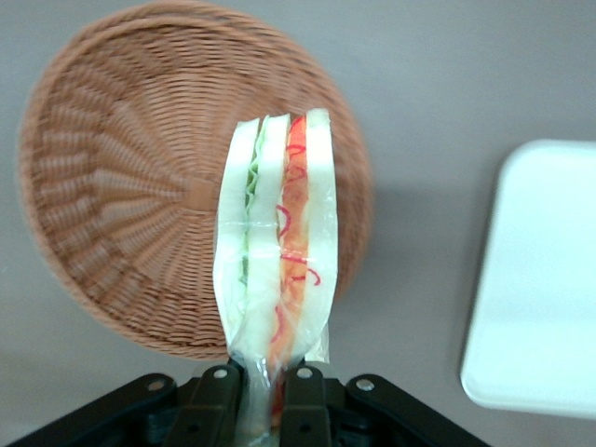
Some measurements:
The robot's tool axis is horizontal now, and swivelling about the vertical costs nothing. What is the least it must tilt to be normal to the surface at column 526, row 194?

~89 degrees

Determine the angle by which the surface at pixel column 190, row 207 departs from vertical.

~87 degrees

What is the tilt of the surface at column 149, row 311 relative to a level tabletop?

~55 degrees

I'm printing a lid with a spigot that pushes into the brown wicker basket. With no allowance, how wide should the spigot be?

~269 millimetres

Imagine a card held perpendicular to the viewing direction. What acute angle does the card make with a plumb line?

~75 degrees

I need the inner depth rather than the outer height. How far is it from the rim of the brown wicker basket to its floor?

~47 millimetres

